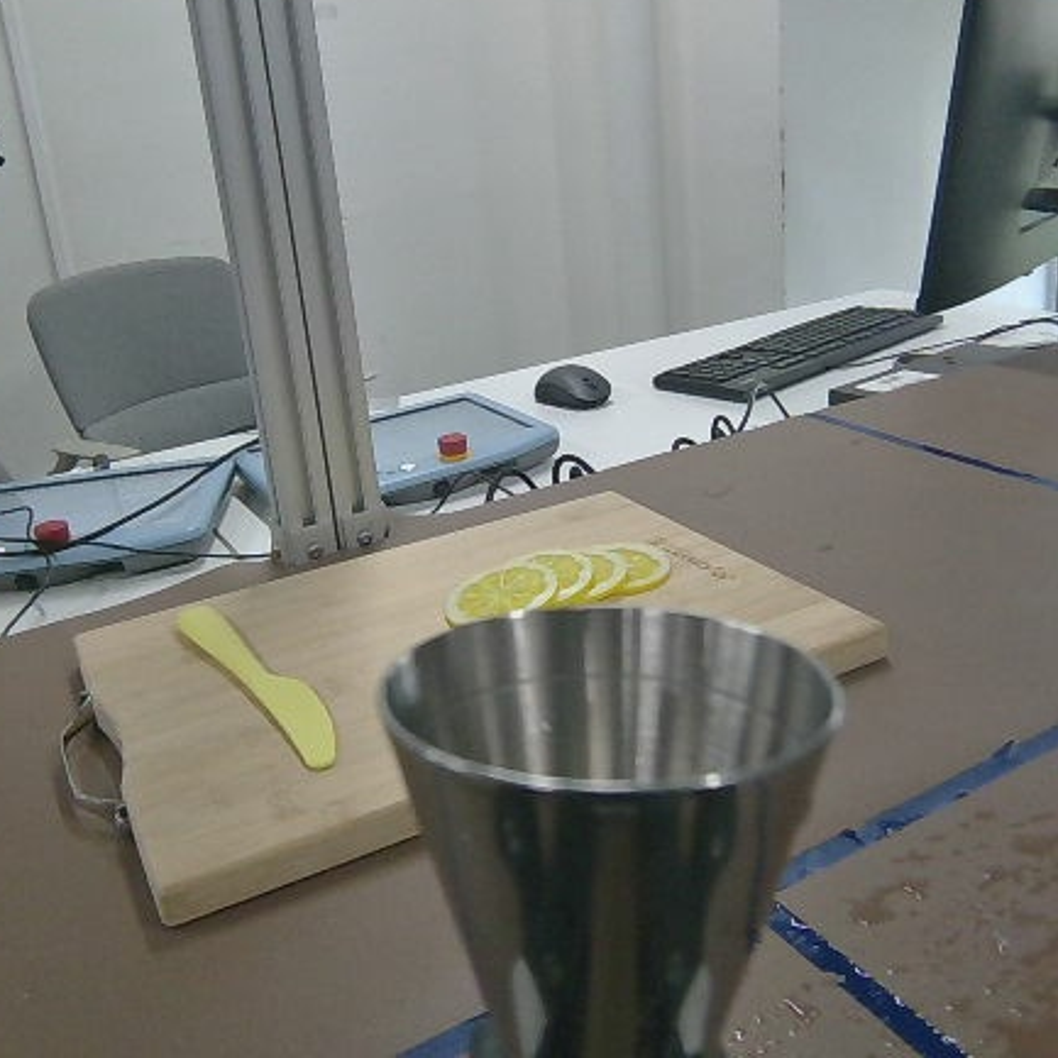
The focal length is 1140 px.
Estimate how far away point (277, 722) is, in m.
0.482
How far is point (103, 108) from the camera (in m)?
2.364
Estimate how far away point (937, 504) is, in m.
0.696
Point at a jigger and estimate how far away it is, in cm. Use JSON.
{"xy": [607, 766], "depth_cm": 14.7}
